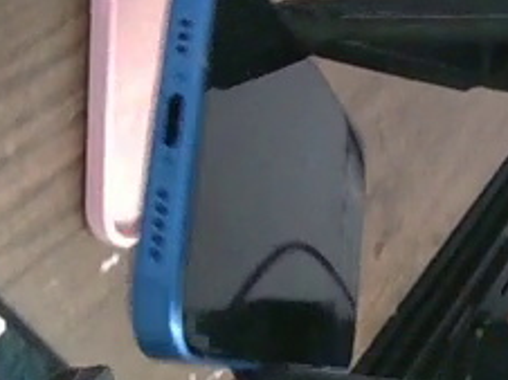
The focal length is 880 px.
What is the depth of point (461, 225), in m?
0.58
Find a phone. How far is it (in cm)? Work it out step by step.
Location: (248, 255)
Edges: (237, 368), (272, 5)
Apparent span = √((272 - 237)² + (368 - 5)²) = 365 px
Actual span ≈ 7.0 cm
Distance from the camera = focal length · actual span / apparent span = 880 · 7.0 / 365 = 16.9 cm
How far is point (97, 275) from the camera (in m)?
0.33
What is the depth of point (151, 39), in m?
0.34
